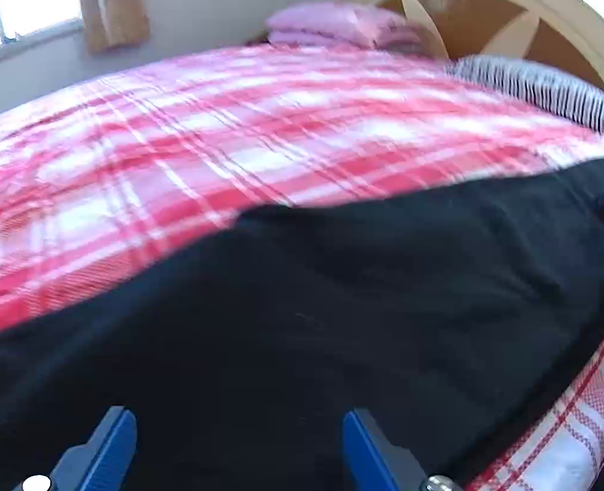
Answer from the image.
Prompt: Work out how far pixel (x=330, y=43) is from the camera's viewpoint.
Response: Roughly 124.0 centimetres

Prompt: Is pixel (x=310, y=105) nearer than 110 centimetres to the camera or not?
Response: Yes

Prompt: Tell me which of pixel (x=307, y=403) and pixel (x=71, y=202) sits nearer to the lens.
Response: Pixel (x=307, y=403)

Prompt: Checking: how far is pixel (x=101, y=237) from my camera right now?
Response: Roughly 21.9 centimetres

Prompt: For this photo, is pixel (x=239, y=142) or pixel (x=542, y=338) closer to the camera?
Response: Pixel (x=542, y=338)

